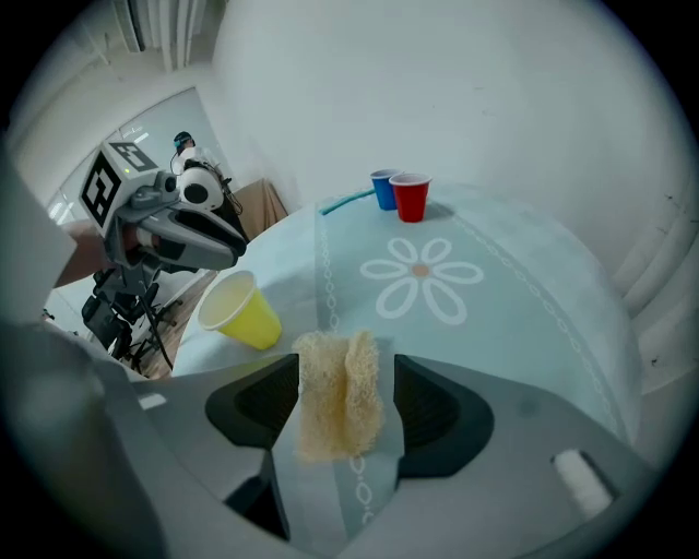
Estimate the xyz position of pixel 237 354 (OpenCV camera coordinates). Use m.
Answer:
(-0.148, 0.106, 0.183)

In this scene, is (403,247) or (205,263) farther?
(403,247)

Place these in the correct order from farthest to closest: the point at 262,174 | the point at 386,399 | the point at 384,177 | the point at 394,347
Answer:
the point at 262,174, the point at 384,177, the point at 394,347, the point at 386,399

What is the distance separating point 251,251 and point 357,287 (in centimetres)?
32.3

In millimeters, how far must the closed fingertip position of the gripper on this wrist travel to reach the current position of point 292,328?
111

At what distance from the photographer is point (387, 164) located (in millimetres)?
664

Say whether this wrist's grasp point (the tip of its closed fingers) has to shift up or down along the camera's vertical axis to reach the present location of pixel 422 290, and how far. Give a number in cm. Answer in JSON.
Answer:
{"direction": "up", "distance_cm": 3.4}

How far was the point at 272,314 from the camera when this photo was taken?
0.18 metres

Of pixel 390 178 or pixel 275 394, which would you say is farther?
pixel 390 178

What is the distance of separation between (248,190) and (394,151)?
1.91m

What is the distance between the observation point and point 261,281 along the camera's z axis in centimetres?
28.3

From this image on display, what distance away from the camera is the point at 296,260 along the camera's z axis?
30.0 centimetres

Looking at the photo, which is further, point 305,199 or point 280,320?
point 305,199

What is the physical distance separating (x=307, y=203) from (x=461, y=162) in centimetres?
130.2

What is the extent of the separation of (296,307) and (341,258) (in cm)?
10.7

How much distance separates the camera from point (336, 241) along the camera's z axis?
1.008ft

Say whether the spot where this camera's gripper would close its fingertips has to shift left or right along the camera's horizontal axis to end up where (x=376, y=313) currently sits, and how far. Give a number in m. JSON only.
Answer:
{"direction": "right", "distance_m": 0.039}

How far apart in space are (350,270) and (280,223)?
343mm

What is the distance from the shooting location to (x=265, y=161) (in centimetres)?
144.2

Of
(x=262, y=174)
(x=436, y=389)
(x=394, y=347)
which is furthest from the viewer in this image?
(x=262, y=174)

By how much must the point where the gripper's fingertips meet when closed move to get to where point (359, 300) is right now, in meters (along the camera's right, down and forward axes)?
(0.021, -0.021, 0.095)

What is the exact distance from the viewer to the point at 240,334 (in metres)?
0.14

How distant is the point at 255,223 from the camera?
197.0cm

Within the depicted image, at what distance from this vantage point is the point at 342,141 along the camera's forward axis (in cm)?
73.5

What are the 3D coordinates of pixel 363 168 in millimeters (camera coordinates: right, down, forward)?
(78, -559, 776)

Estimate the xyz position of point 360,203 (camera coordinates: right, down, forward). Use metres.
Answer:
(0.033, -0.188, 0.413)

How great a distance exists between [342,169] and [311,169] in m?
0.33
